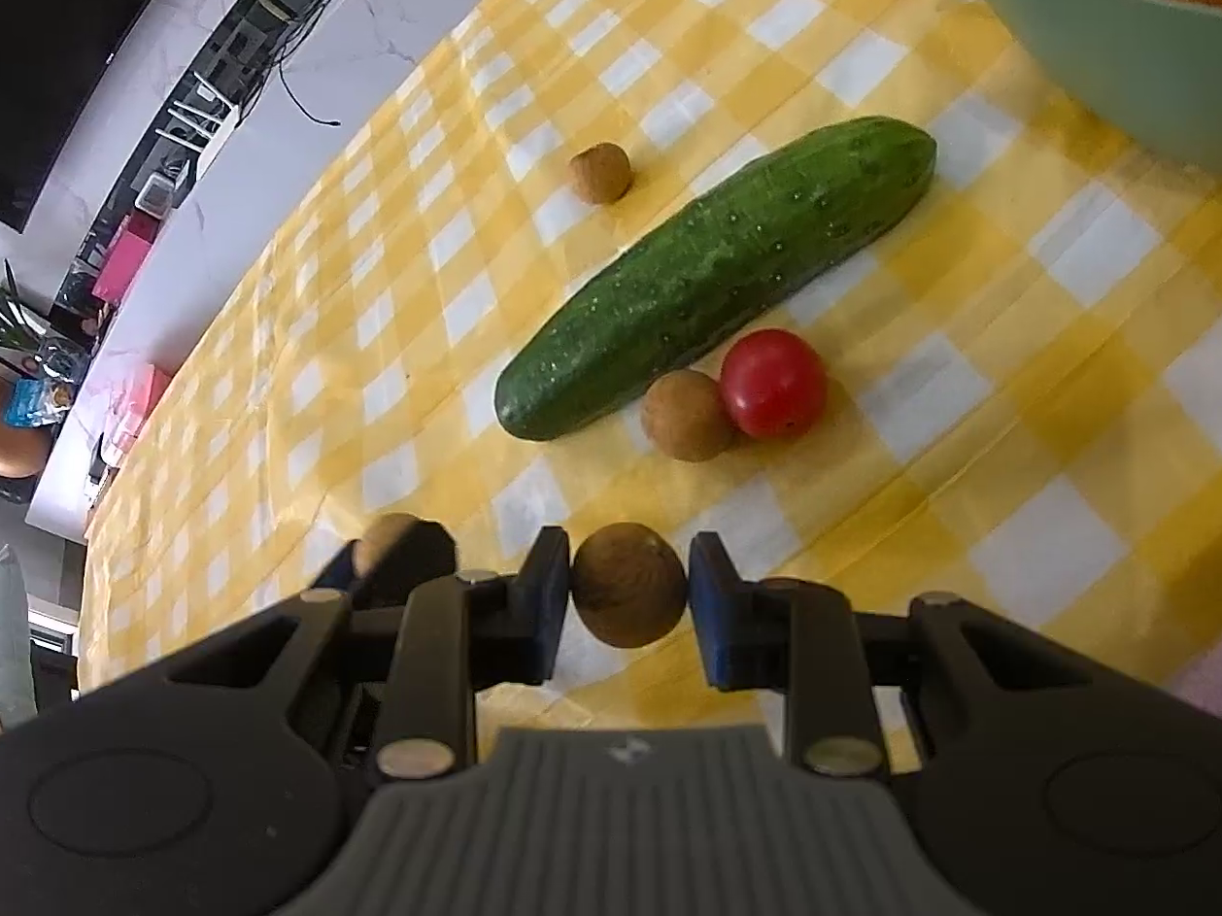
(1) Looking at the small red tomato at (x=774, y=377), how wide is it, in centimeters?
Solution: 2.8
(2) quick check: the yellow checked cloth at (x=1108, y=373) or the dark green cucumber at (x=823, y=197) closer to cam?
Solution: yellow checked cloth
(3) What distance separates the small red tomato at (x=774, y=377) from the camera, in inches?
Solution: 7.1
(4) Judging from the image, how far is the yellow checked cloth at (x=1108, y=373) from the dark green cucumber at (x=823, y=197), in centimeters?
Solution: 8.6
